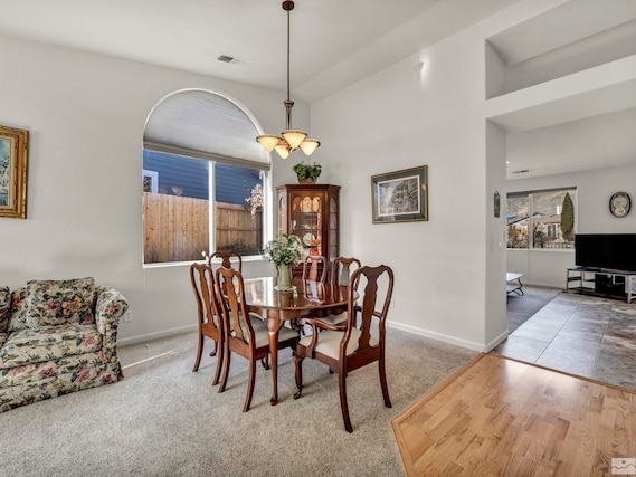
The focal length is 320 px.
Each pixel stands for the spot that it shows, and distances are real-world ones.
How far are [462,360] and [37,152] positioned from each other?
15.1ft

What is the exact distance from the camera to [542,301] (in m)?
5.84

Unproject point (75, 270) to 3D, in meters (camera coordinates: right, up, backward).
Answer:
(-2.51, -0.34, -3.36)

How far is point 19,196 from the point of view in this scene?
3077mm

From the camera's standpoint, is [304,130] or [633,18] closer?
[633,18]

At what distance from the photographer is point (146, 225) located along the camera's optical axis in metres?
3.88

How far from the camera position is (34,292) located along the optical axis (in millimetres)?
2846

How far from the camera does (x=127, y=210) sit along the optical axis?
365 cm

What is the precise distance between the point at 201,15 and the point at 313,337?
3032 mm

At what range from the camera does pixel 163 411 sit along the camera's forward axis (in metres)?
2.26

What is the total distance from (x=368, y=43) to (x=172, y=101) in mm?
2442

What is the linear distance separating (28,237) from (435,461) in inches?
154

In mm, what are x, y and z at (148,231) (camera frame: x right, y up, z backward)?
(-2039, 80, -3889)

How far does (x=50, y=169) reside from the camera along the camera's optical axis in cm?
324

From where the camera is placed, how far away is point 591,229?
6945 mm

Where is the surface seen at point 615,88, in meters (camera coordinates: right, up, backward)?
(2.41, 1.21, -2.57)

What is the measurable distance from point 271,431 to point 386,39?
381 centimetres

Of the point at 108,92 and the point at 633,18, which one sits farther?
the point at 108,92

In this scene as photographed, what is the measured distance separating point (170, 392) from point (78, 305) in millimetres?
1273

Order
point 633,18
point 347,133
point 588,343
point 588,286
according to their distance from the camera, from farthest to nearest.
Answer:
point 588,286 > point 347,133 > point 588,343 > point 633,18

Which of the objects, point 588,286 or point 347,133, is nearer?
point 347,133

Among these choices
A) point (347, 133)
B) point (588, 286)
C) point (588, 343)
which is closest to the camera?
point (588, 343)

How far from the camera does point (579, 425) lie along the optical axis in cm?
205
